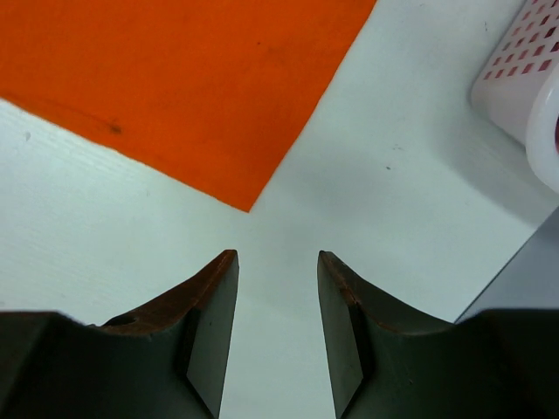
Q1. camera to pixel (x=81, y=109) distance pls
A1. Around 0.216 metres.

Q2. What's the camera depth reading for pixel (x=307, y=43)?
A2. Maybe 0.226 metres.

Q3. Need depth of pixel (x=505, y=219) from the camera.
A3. Pixel (x=505, y=219) sits about 0.313 metres away.

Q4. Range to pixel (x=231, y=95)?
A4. Depth: 0.229 metres.

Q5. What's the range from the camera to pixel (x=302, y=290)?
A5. 0.300 metres.

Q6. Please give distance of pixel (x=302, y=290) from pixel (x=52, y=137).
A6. That's roughly 0.219 metres.

